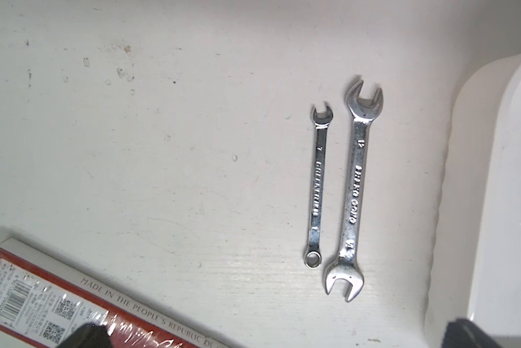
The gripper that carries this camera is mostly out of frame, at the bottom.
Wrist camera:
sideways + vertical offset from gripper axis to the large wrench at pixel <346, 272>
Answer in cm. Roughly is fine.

Shift 5 cm right and 11 cm down.

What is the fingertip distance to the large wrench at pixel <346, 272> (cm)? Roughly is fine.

About 18 cm.

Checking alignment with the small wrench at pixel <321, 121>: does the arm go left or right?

The small wrench at pixel <321, 121>? right.

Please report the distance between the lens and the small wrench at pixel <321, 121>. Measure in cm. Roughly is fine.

I'd say 25 cm.

